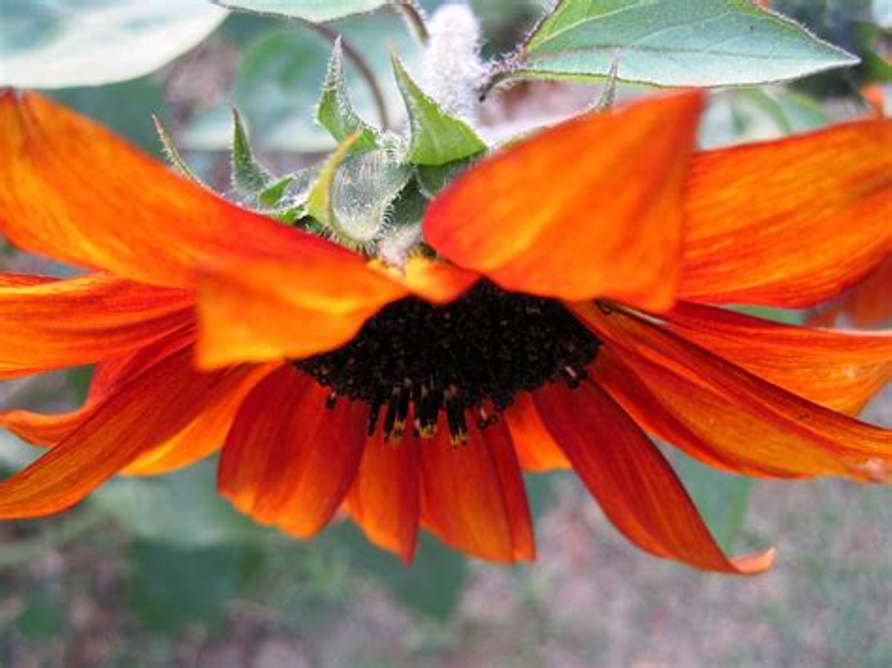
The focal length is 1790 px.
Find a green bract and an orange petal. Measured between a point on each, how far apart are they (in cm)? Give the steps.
Green bract: at (343, 108), depth ≈ 23.9 cm
Orange petal: at (578, 207), depth ≈ 19.0 cm
Offset in the image plane ≈ 3.2 cm
Depth offset = 23.9 - 19.0 = 4.9 cm
Total distance = sqrt(offset in the image plane^2 + depth offset^2) = sqrt(3.2^2 + 4.9^2) = 5.9 cm
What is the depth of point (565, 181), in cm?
18.8
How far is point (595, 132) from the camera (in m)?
0.183
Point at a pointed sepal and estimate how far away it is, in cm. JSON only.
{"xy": [433, 127], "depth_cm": 23.2}
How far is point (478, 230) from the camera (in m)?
0.201
